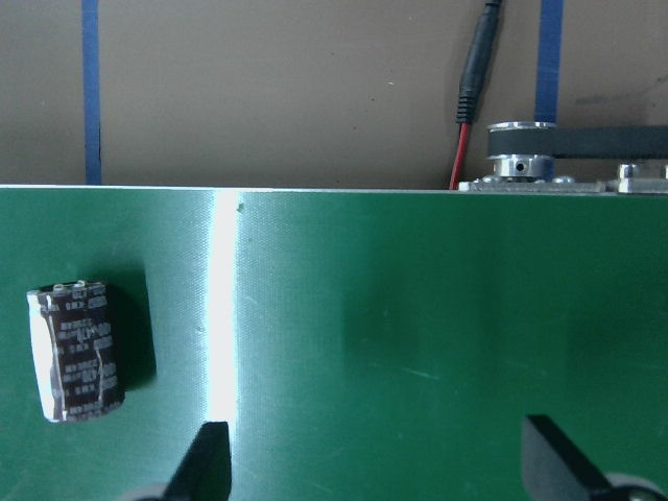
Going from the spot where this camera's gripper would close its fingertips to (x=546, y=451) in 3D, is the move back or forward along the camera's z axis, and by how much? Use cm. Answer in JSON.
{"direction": "back", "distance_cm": 3.2}

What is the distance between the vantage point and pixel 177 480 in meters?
0.111

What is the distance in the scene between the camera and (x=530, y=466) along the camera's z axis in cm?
13.9

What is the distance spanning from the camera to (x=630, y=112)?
0.725 feet

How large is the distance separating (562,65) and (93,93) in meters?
0.248

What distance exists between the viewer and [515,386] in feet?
0.588

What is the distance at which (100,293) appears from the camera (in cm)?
19.9

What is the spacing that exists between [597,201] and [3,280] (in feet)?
0.817

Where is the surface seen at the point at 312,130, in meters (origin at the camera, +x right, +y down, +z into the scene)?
(-0.014, -0.061, 0.251)

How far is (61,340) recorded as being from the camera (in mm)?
189

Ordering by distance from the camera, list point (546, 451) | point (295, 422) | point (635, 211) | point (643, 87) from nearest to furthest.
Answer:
point (546, 451)
point (635, 211)
point (295, 422)
point (643, 87)

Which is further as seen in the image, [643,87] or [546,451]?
[643,87]

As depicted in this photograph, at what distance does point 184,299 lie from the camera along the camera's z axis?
0.664 ft

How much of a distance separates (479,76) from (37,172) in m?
0.255

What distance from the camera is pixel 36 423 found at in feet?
0.724

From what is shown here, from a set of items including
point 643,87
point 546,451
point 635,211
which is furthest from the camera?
point 643,87

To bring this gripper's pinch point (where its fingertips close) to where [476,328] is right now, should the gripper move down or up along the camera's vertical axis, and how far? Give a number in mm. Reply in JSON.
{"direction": "up", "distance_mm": 30}

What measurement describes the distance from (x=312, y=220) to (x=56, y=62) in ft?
0.655

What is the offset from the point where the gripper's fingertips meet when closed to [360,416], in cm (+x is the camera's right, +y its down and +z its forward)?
(-0.3, 0.7, 3.2)

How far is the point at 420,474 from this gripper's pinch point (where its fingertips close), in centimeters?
4.5

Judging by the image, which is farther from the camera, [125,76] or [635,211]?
[125,76]

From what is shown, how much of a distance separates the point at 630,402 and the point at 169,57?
0.269 m

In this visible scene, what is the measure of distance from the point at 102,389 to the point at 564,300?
0.607 ft

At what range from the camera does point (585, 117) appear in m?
0.225

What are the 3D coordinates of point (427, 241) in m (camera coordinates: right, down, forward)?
(0.033, -0.002, 0.181)

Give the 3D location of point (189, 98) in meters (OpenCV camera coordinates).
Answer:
(-0.082, -0.081, 0.262)

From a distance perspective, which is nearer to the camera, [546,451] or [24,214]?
[546,451]
